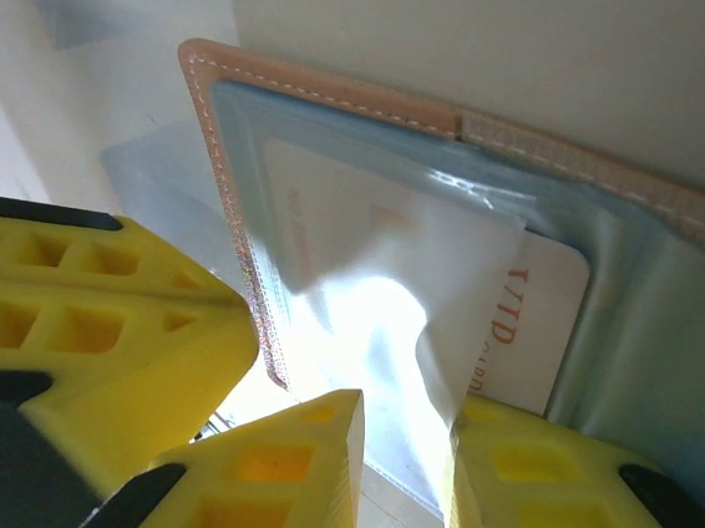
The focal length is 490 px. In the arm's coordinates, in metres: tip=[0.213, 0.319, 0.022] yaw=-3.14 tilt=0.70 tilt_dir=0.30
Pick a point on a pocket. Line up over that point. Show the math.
Pocket: pixel (411, 314)
Spot straight below the gripper: (422, 391)
Offset right in the image ≈ -0.004 m
Offset up in the image ≈ 0.020 m
Image right, in the arm's axes = (cos(yaw), sin(yaw)) = (cos(-3.14), sin(-3.14)) = (-1.000, -0.002)
Image up, in the arm's axes = (-sin(yaw), cos(yaw)) = (0.002, -1.000)
Move = offset right · image right + offset up · image up = -0.004 · (-1.000, -0.002) + 0.020 · (0.002, -1.000) = (0.004, -0.020) m
Goal = tip + move = (0.213, 0.319) + (0.004, -0.020) = (0.217, 0.299) m
Distance to move = √(0.004² + (-0.020)²) = 0.02040 m
Lined up to begin with (within 0.02 m)? 0.02040 ≥ 0.02, so no
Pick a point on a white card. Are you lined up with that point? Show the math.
White card: pixel (548, 314)
Spot straight below the gripper: (422, 391)
Offset right in the image ≈ 0.019 m
Offset up in the image ≈ 0.035 m
Image right, in the arm's axes = (cos(yaw), sin(yaw)) = (cos(-3.14), sin(-3.14)) = (-1.000, -0.002)
Image up, in the arm's axes = (-sin(yaw), cos(yaw)) = (0.002, -1.000)
Move = offset right · image right + offset up · image up = 0.019 · (-1.000, -0.002) + 0.035 · (0.002, -1.000) = (-0.019, -0.035) m
Goal = tip + move = (0.213, 0.319) + (-0.019, -0.035) = (0.194, 0.284) m
Distance to move = √((-0.019)² + (-0.035)²) = 0.040 m
Lined up (within 0.02 m)? 0.040 ≥ 0.02, so no
